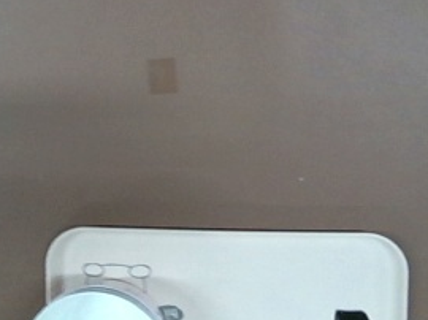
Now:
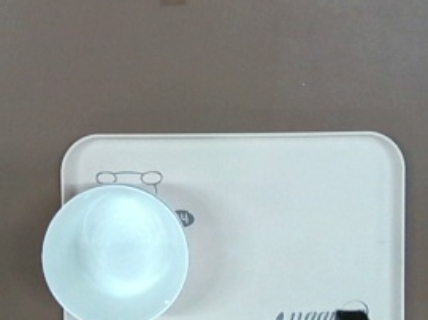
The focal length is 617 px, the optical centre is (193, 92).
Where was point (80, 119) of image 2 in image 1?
[66, 208]
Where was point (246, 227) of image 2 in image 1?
out of view
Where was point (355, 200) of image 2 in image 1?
[354, 302]
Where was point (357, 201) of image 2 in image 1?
[356, 303]
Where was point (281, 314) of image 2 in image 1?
out of view
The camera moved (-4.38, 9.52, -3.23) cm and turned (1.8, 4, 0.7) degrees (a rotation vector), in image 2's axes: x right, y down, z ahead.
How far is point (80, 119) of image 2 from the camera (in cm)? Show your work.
In image 1: (66, 208)
Lens distortion: small
Without the rotation = (66, 208) rotated by (-1.8, -4, -0.7) degrees = (21, 232)
Parallax in y = 232 - 119 = 113 px
Pixels from centre = 232 - 92 = 140 px
Depth = (focal length * move down - pixels from centre * move ahead) / parallax = (617 * 9.52 - 140 * (-3.23)) / 113 = (5873.84 - (-452.2)) / 113 = 6326.04 / 113 = 56.0 cm
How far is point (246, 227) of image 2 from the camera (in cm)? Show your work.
In image 1: out of view, so can't triangulate
Estimated depth ≈ 55.5 cm
